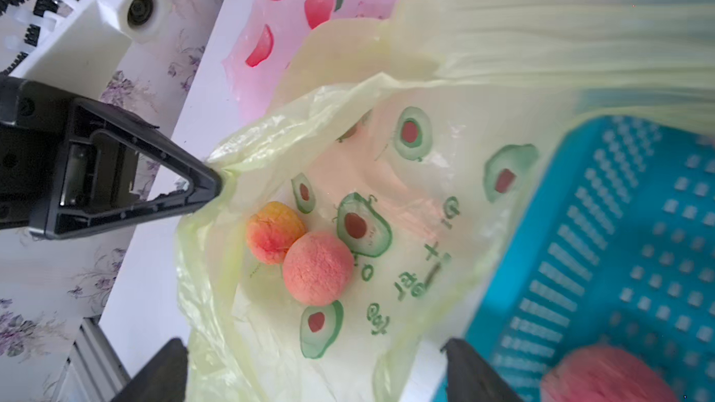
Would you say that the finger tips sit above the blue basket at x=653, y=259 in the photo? no
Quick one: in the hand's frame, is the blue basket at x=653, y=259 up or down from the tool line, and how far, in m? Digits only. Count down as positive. 0.064
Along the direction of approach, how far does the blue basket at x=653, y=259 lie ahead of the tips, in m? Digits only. 0.113
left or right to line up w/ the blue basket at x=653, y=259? right
